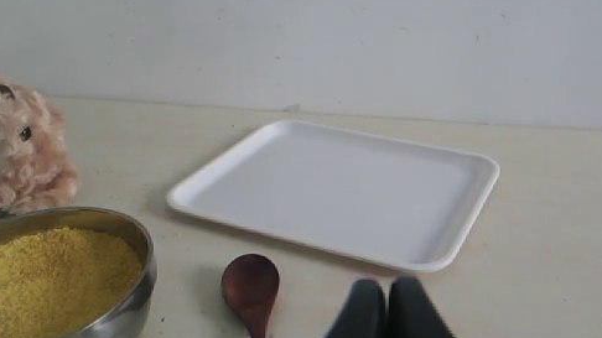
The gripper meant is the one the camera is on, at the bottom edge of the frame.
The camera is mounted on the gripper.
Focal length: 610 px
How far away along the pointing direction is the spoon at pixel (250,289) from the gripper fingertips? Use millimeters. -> 264
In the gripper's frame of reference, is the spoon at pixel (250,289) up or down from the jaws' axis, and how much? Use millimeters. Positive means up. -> -160
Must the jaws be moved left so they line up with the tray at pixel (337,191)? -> Yes
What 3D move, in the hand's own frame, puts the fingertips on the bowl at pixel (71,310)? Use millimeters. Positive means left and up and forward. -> [+180, -132, +201]
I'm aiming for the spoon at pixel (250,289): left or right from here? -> left
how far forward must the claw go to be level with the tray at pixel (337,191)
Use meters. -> 0.405
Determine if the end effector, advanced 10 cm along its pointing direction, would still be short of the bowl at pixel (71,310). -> Yes
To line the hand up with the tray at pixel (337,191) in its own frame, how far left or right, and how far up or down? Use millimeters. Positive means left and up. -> [+43, -148]
